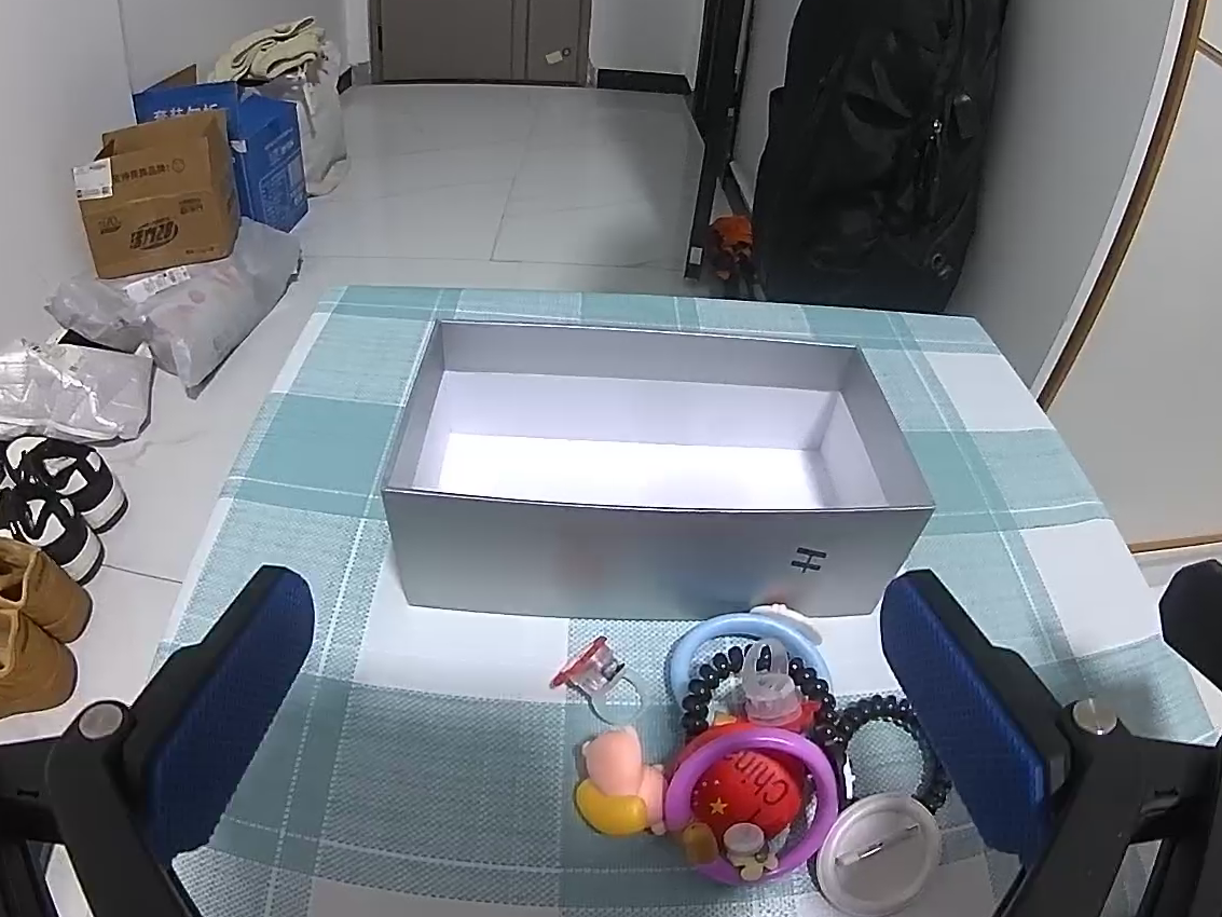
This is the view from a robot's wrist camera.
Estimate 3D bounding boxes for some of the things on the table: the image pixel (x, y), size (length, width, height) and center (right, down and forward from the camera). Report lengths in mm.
pink and yellow figurine: [620, 794], [29, 23, 23], [2, 100, 182] mm
gray rectangular box: [534, 469], [189, 103, 61], [17, 4, 254] mm

